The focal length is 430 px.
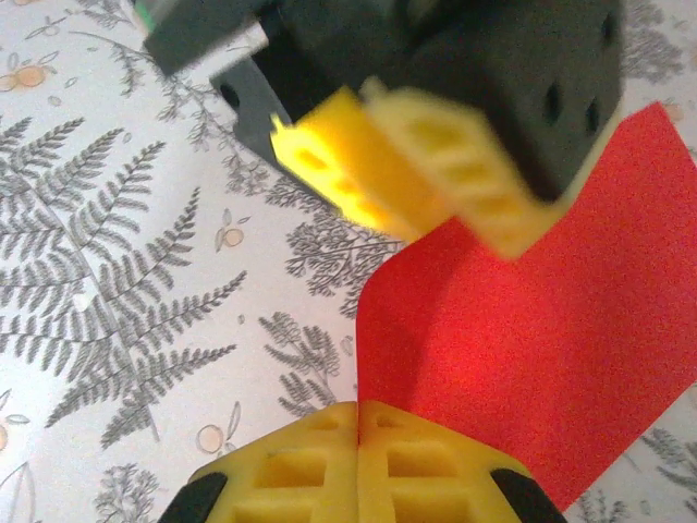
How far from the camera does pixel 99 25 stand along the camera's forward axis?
20.9 centimetres

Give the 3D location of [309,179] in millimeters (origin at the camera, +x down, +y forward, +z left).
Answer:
(-21, 109, 11)

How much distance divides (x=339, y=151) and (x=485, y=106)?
0.126 feet

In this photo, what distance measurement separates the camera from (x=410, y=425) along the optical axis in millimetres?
78

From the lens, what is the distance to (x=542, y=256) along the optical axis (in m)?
0.166

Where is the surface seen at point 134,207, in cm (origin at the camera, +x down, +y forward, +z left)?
(-2.1, 16.9, 8.7)

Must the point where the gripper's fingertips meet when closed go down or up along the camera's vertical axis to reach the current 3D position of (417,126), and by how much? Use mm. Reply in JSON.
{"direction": "up", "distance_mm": 59}

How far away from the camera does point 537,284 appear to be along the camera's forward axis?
161mm

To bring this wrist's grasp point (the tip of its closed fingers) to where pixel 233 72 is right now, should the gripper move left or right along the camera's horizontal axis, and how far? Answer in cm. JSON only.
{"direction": "left", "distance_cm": 2.6}

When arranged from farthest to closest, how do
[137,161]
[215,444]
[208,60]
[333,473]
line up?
1. [208,60]
2. [137,161]
3. [215,444]
4. [333,473]

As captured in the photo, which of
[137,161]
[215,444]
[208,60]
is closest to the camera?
[215,444]

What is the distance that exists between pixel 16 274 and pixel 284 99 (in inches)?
5.24

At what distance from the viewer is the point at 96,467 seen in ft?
0.427

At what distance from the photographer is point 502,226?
91 mm

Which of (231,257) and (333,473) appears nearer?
(333,473)

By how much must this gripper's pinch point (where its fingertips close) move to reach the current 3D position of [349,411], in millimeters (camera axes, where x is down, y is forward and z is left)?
(-6, -9, 2)

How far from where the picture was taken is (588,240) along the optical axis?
6.74 inches

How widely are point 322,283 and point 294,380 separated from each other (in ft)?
0.123

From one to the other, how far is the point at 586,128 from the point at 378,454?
6.8 centimetres

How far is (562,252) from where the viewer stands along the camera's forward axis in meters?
0.168

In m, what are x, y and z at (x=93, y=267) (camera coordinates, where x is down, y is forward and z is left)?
(0.002, 0.157, 0.096)

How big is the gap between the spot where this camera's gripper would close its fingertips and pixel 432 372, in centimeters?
5.8

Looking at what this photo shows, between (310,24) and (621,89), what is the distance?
66 millimetres

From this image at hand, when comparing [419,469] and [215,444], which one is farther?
[215,444]

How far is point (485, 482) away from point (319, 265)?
0.377 ft

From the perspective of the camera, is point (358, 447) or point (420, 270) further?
point (420, 270)

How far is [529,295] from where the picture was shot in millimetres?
159
